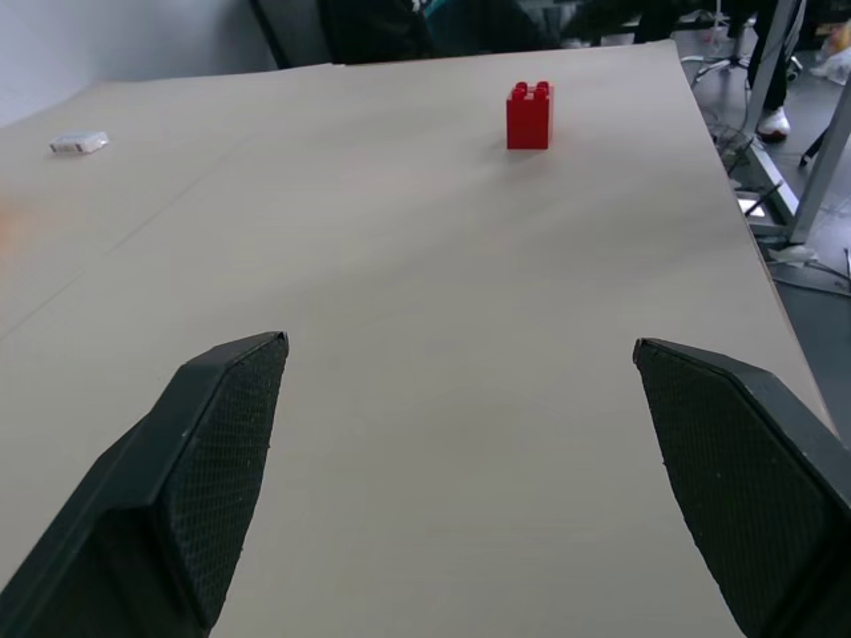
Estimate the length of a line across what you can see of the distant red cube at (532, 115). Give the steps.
Physical size ≈ 3.5 cm
Endpoints: (507, 115), (551, 115)
Size in the image = 551 − 507 = 44 px
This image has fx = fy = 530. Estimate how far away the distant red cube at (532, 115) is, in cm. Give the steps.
Depth = focal length × physical size ÷ size in the image = 530 × 3.5 ÷ 44 = 42.2 cm
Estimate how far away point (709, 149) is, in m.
0.38
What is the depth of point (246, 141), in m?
0.56
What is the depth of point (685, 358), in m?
0.09
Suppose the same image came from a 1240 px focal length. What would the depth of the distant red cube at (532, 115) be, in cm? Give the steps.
Depth = focal length × physical size ÷ size in the image = 1240 × 3.5 ÷ 44 = 98.6 cm
